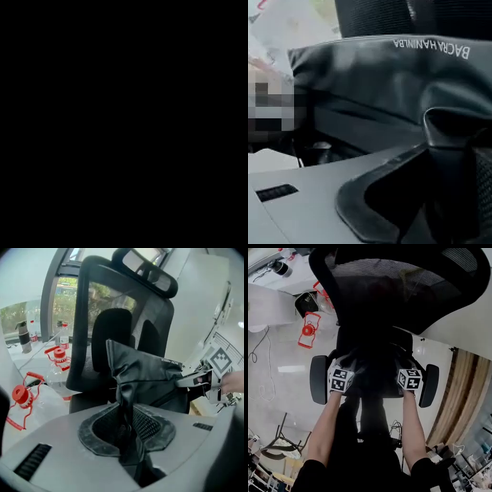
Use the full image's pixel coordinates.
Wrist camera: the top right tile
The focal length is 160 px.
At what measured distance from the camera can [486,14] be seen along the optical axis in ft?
0.391

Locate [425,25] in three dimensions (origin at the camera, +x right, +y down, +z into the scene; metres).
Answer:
(0.070, -0.136, 0.189)

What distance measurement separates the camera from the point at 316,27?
0.828 m

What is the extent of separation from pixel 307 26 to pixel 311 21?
3.7 centimetres

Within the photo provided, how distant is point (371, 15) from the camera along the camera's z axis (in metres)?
0.260

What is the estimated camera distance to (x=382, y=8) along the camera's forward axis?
23.4 cm

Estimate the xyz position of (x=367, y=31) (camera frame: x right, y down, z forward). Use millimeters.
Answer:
(-15, -167, 284)

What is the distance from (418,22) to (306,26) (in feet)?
2.622

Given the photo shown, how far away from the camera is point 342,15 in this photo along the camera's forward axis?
12.45 inches

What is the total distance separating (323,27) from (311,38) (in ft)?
0.319

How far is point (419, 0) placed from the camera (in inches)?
6.95

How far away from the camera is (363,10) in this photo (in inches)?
10.57

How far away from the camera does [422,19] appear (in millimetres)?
188

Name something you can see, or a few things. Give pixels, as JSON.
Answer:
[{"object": "black leather-look bag", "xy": [410, 79]}]
